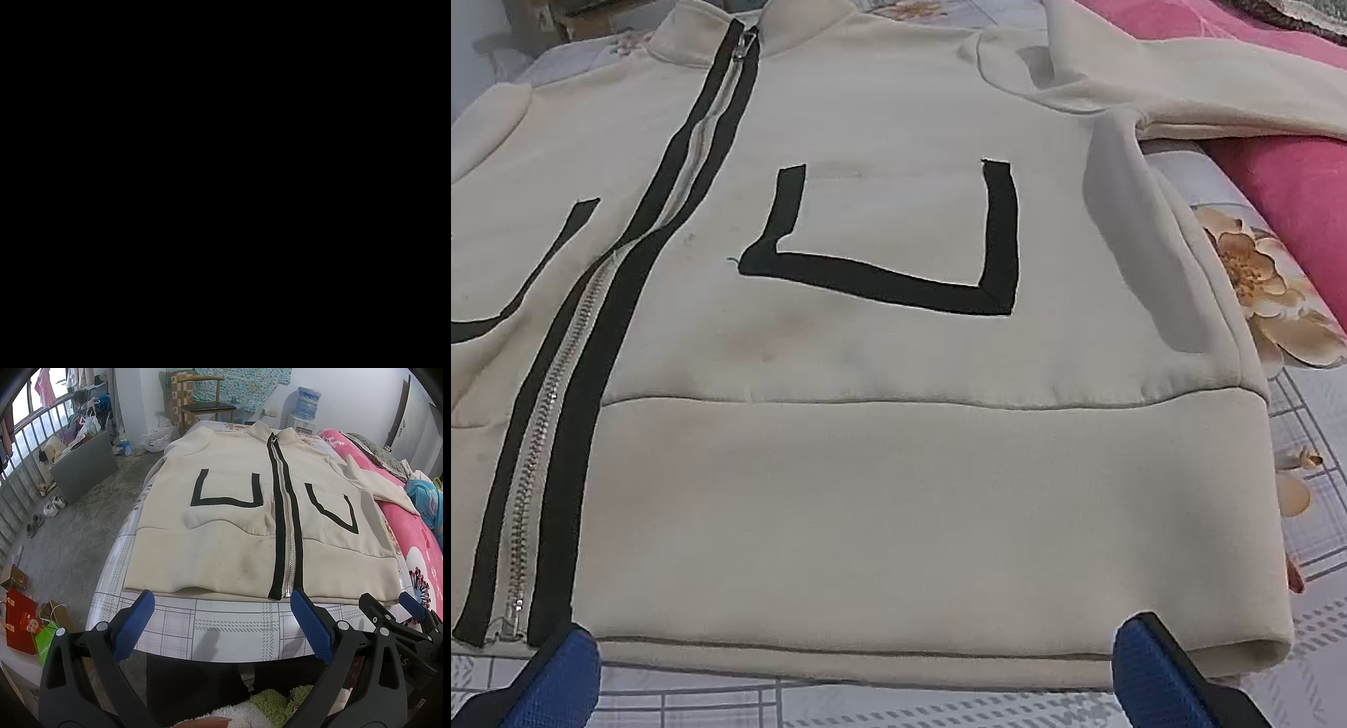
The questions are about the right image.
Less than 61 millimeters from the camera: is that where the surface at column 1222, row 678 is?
No.

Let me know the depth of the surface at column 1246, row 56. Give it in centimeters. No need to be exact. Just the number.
40

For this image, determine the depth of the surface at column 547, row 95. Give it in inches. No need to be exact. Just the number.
20

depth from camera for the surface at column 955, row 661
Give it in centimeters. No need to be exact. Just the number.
16

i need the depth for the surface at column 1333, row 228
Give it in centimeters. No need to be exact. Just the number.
28

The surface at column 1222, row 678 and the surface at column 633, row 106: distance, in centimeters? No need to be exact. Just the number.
49

